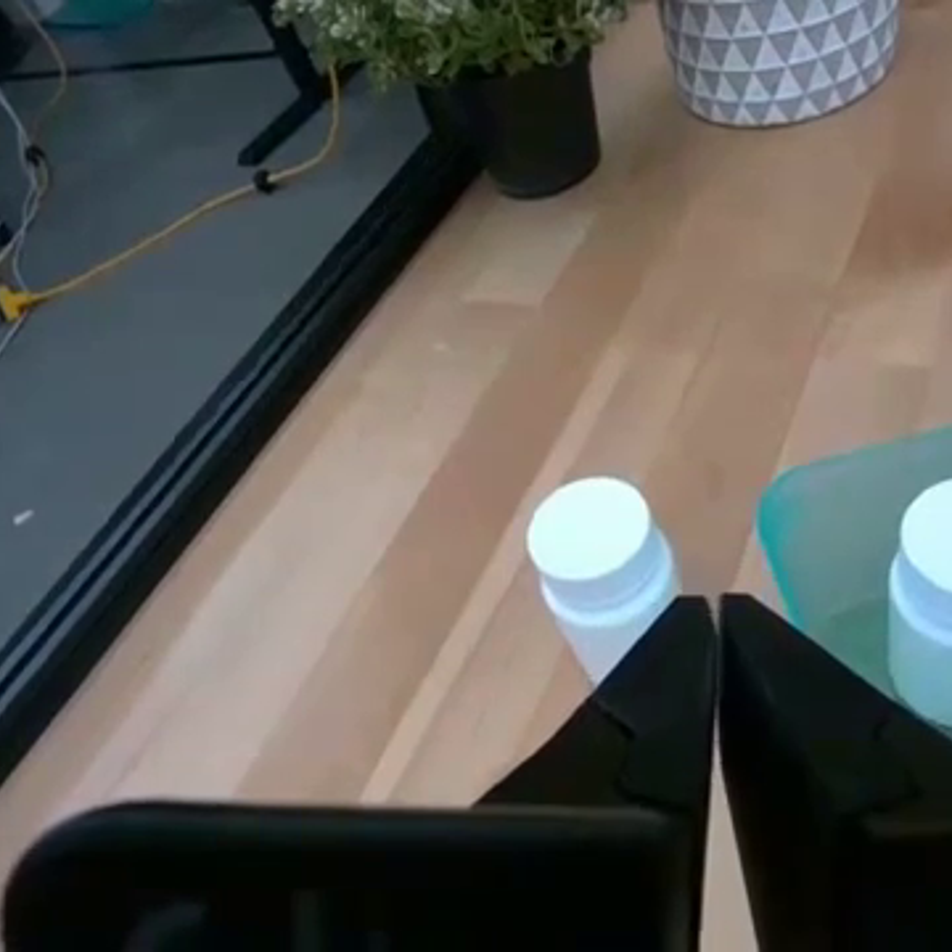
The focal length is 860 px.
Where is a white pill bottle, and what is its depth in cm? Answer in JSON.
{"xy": [601, 554], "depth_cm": 22.8}
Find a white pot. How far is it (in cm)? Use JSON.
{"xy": [776, 62], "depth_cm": 43.9}
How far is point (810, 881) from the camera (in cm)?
6.4
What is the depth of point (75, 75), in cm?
357.5
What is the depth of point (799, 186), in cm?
43.0
